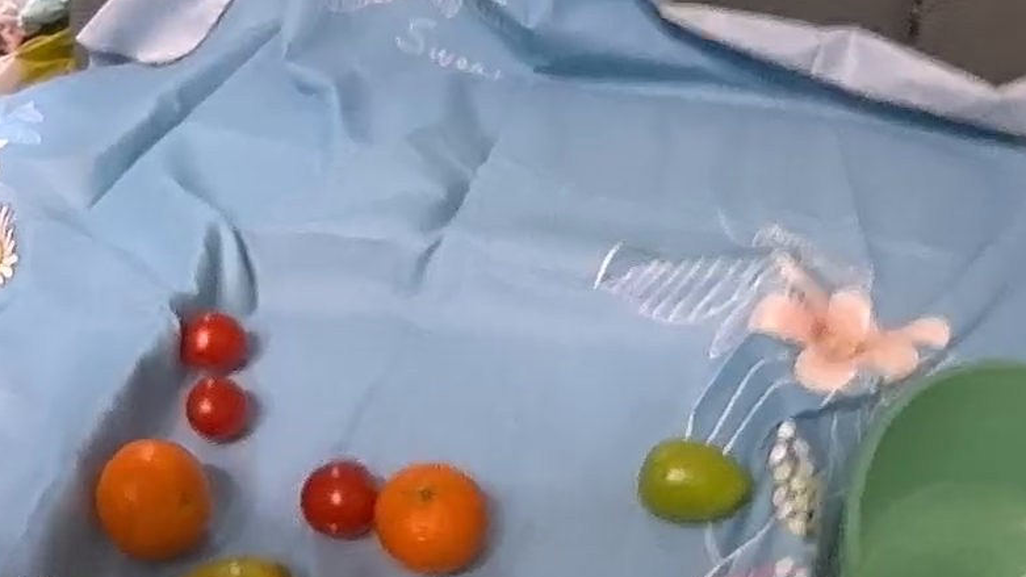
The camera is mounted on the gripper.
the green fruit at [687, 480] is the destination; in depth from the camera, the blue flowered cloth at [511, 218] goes closer
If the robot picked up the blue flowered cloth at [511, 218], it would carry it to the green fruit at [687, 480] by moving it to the right in the frame.
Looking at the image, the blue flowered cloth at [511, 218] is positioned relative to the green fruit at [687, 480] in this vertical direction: up.
